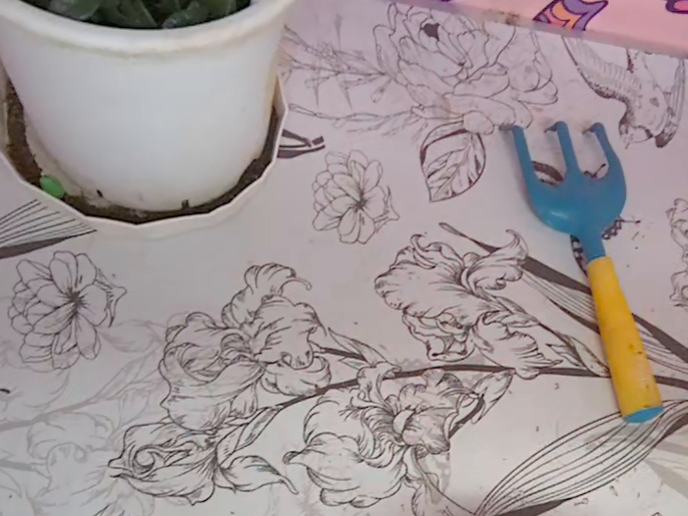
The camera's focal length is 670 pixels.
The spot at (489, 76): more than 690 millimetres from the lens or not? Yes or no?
No.
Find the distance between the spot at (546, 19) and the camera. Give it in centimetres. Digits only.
57.4
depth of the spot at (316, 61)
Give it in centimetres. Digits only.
49.7
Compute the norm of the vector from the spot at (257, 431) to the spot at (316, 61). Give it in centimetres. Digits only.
25.1
